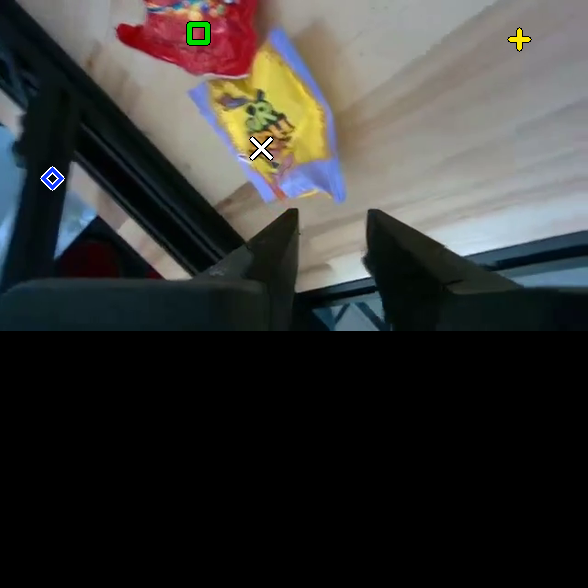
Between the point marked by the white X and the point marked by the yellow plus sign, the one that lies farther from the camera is the point marked by the white X.
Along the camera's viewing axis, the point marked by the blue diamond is 17.0 centimetres out.
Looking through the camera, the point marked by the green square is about 13.4 centimetres away.
